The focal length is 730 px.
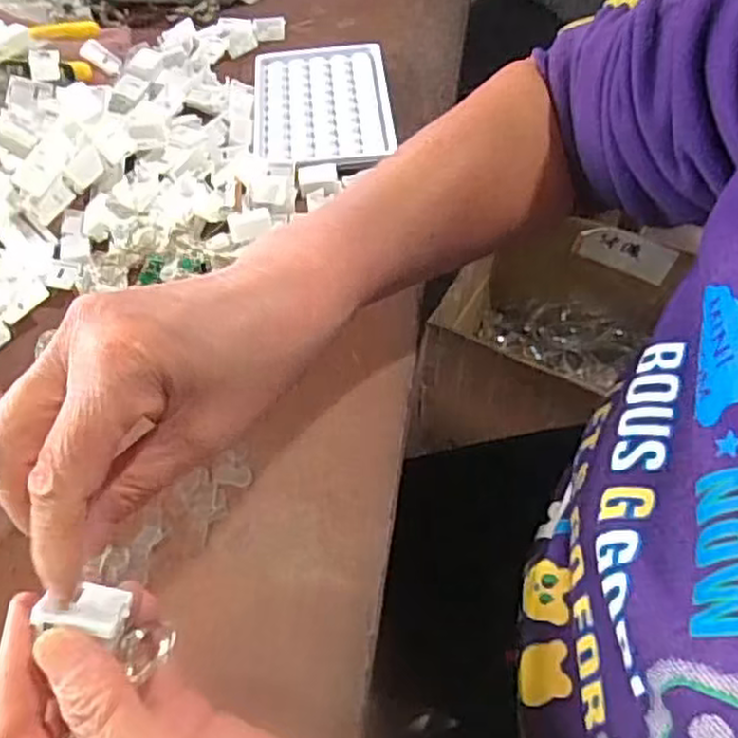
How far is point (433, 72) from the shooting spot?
0.543m

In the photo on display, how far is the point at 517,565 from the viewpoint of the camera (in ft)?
2.045

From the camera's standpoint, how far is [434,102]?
0.526 meters

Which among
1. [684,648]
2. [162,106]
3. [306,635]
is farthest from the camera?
[162,106]

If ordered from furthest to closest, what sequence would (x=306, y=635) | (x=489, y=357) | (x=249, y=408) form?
(x=489, y=357), (x=306, y=635), (x=249, y=408)

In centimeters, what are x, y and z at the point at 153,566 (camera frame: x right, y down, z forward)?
(-9.3, 8.2, 32.0)

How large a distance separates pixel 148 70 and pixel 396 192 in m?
0.295

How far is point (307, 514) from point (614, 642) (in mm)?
135

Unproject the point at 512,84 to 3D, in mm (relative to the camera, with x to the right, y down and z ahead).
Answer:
(71, -142, 353)

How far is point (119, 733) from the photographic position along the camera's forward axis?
22.1 centimetres

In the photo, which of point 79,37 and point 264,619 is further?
point 79,37

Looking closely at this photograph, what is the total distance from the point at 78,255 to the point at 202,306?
8.76 inches

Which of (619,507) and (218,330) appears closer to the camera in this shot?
(218,330)

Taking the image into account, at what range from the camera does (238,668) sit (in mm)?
295

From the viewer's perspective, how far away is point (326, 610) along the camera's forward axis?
0.308 metres

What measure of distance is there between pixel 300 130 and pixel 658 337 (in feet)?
0.950

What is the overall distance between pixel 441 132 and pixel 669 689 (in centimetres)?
23.3

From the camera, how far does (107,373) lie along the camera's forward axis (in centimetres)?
21.0

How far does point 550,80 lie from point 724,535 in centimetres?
22.7

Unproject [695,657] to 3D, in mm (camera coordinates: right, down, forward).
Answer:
(85, 74, 208)

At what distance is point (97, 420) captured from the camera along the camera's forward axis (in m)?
0.210

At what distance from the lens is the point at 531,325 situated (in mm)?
1077

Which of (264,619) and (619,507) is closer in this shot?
(619,507)
